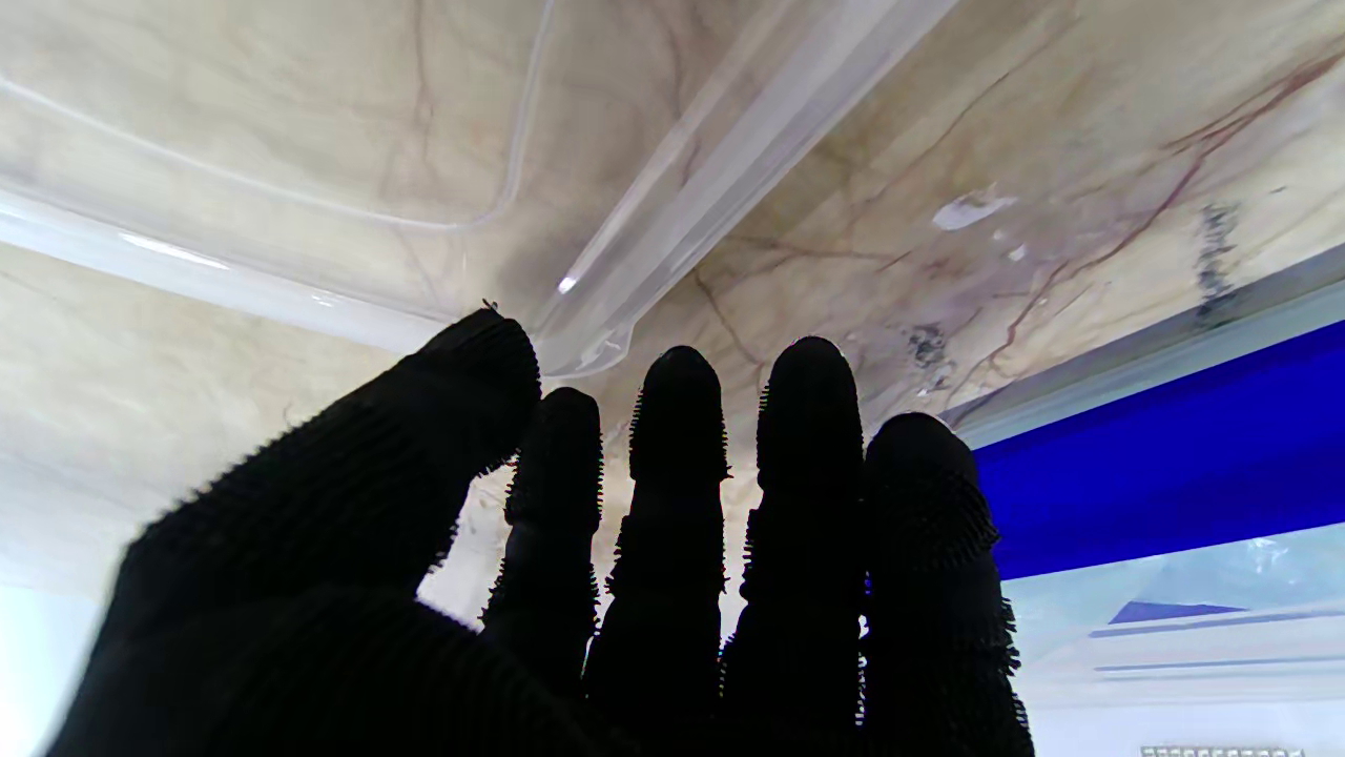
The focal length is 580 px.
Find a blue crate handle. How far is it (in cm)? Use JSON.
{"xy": [1156, 463], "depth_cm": 11.6}
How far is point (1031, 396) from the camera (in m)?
0.151
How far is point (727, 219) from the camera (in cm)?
10.2
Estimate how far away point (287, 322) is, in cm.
13.4
